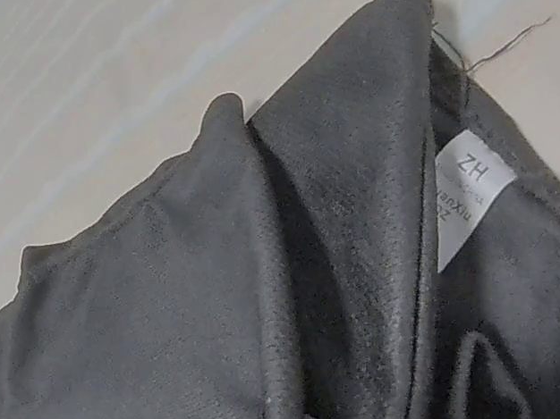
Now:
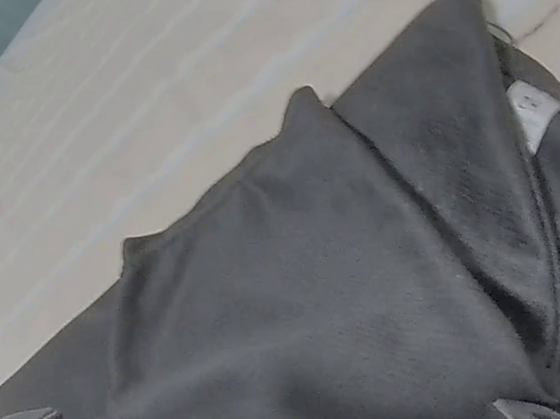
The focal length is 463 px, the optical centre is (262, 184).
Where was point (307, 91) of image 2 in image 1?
[229, 99]
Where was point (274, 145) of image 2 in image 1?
[184, 160]
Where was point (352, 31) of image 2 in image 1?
[288, 22]
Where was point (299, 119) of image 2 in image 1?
[210, 132]
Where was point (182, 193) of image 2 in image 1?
[100, 190]
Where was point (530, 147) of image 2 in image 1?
[457, 226]
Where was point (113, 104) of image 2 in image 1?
[57, 72]
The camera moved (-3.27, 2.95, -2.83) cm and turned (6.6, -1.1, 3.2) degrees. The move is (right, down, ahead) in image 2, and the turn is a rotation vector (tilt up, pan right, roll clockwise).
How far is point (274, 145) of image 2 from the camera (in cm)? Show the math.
Match in image 1: (184, 160)
Lens distortion: small
Without the rotation = (184, 160) rotated by (-6.6, 1.1, -3.2) degrees = (193, 218)
Disparity in x = 193 - 274 = -81 px
Pixels from centre = 193 - 262 = -69 px
Depth = (focal length * move right - pixels from centre * move ahead) / disparity = (463 * (-3.27) - (-69) * (-2.83)) / (-81) = (-1514.01 - 195.27) / (-81) = -1709.28 / (-81) = 21.1 cm
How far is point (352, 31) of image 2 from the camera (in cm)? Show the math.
Match in image 1: (288, 22)
Lens distortion: too large to triangulate
Estimated depth: about 21.8 cm
